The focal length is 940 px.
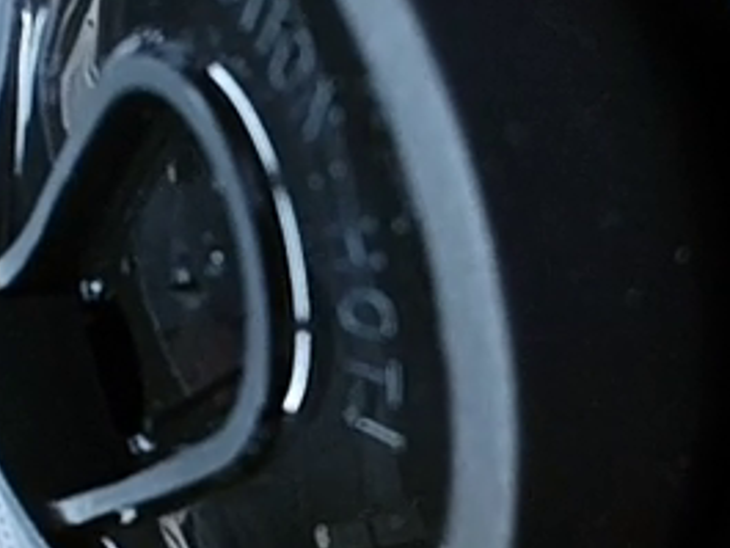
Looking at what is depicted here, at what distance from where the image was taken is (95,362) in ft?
0.261

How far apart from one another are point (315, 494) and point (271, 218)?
0.017 m

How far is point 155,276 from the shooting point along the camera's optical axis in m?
0.069

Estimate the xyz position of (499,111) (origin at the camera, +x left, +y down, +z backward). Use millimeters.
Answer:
(-6, -7, -39)

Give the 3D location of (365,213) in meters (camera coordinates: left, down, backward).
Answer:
(0.000, -0.003, -0.046)

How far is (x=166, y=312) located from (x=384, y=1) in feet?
0.121

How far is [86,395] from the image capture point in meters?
0.080

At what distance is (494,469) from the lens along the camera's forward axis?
39 millimetres

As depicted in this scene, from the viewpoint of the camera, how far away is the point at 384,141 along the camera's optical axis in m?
0.043

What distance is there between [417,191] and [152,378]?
0.040 m

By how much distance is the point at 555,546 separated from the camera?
0.040 meters

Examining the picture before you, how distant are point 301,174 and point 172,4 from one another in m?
0.016

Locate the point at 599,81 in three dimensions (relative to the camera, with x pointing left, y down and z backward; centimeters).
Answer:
(-1.0, -0.8, -4.0)

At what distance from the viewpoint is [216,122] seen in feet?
0.173

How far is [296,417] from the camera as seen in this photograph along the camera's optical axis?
55 millimetres

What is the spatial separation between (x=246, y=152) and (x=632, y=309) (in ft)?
0.078

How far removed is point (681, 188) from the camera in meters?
0.041
